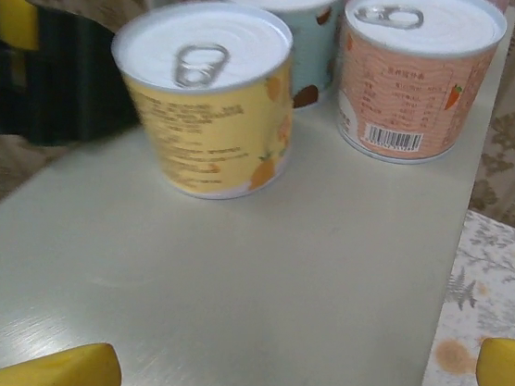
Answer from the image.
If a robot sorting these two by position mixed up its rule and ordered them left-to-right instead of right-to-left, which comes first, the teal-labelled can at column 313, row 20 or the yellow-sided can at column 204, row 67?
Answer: The yellow-sided can
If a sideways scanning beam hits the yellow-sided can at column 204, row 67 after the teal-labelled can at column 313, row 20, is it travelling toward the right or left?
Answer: Left
